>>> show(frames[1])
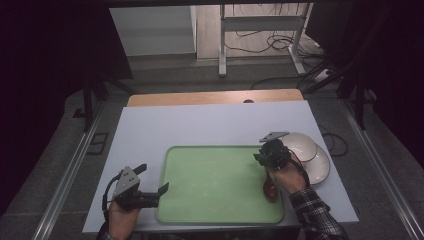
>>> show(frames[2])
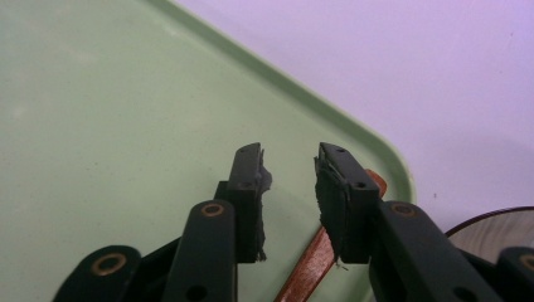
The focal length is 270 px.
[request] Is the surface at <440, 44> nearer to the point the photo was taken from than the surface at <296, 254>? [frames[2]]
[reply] no
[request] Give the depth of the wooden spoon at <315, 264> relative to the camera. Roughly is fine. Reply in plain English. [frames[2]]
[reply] Looks like 0.12 m.
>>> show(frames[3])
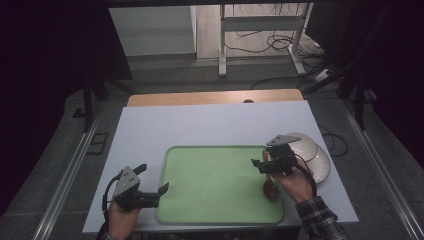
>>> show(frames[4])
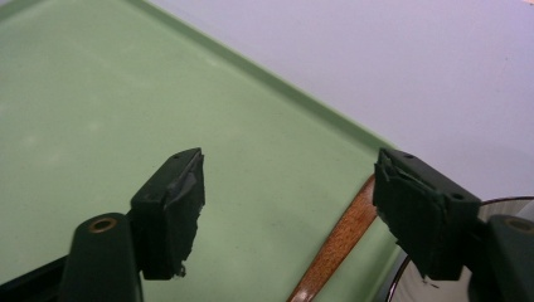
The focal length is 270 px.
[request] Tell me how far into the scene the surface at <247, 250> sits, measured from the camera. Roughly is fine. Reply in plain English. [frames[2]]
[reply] Close to 0.08 m.
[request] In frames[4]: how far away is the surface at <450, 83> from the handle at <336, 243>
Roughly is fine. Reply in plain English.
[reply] Straight line: 0.16 m.
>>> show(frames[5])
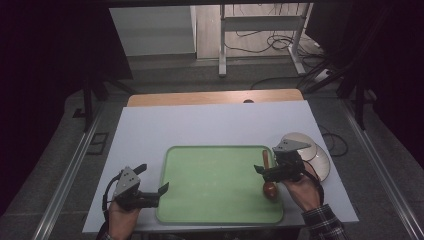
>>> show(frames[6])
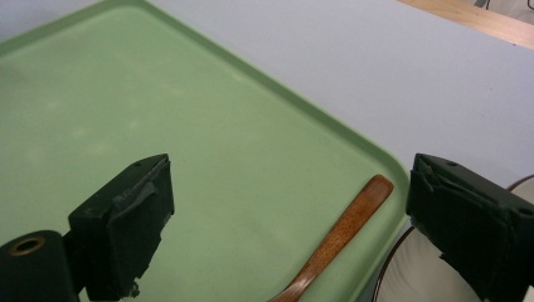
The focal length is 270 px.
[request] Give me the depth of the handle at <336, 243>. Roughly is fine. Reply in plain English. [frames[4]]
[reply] It's about 0.15 m away.
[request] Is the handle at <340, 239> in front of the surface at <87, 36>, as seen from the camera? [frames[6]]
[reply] yes
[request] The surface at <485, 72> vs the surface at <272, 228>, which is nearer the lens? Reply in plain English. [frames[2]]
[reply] Pretty sure it's the surface at <272, 228>.
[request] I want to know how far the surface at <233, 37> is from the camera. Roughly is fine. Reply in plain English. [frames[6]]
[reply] Estimated at 0.29 m.
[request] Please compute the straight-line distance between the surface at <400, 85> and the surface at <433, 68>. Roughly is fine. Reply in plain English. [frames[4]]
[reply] Around 0.04 m, point to point.
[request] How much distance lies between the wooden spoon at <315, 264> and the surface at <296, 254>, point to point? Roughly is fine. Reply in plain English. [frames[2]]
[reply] Straight line: 0.01 m.
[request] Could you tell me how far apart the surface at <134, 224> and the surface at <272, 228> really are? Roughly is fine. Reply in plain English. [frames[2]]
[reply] ~0.07 m
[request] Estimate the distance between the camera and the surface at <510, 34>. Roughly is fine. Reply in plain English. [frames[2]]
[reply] Maybe 0.19 m.
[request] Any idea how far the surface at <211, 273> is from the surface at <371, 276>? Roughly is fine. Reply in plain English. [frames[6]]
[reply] Around 0.09 m.
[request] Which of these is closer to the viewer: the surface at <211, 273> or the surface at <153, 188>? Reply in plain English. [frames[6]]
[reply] The closer one is the surface at <153, 188>.
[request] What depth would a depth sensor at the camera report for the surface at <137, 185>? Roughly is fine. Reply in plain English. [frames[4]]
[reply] The camera is 0.17 m from the surface at <137, 185>.
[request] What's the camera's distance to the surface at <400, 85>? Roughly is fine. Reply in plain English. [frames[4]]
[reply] Around 0.21 m.
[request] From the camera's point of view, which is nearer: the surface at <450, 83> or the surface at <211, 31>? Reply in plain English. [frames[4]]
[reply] It's the surface at <450, 83>.
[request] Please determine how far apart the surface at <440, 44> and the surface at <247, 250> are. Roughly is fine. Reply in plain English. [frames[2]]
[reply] About 0.20 m.
